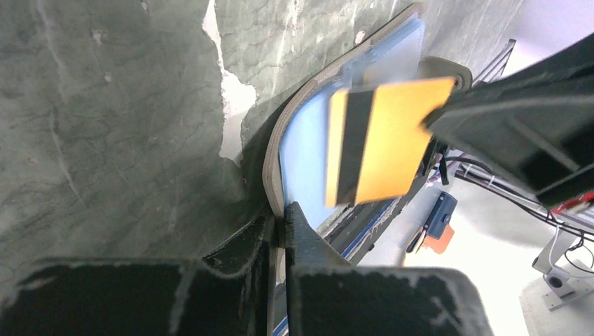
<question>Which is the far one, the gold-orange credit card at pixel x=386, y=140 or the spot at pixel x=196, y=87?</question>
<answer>the gold-orange credit card at pixel x=386, y=140</answer>
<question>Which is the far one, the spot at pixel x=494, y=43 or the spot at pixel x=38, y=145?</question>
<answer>the spot at pixel x=494, y=43</answer>
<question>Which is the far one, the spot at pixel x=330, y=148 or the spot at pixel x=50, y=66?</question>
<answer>the spot at pixel x=330, y=148</answer>
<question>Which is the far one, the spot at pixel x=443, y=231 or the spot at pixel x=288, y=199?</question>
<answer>the spot at pixel x=443, y=231</answer>
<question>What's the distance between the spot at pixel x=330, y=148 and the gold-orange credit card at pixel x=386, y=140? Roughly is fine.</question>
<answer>3 cm</answer>
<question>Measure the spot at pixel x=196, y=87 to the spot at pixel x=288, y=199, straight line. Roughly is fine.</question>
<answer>7 cm</answer>
